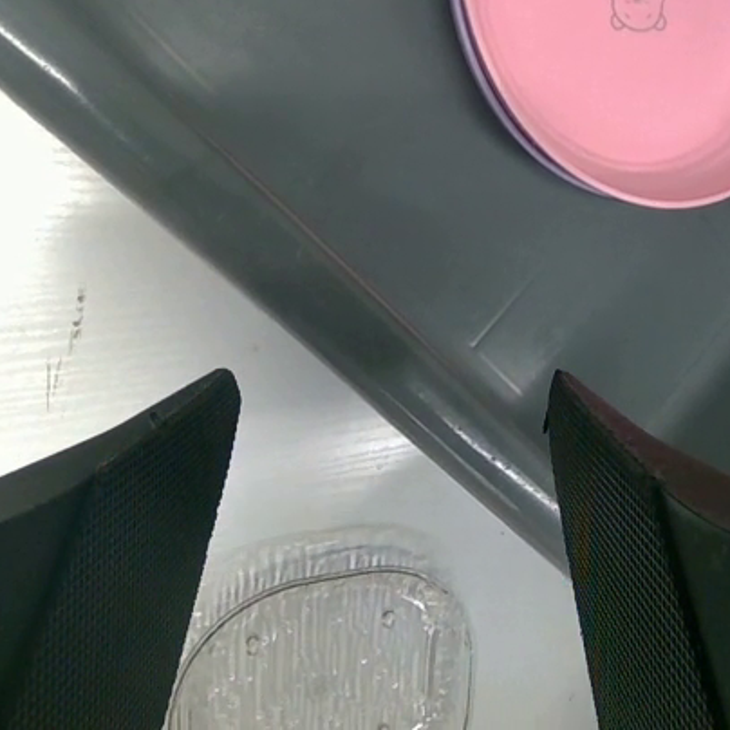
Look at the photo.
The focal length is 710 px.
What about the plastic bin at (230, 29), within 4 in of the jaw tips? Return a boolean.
False
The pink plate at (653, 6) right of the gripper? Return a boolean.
True
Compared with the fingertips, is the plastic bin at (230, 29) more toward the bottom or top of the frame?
Top
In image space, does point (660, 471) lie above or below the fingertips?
Below
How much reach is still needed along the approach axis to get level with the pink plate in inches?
8.7
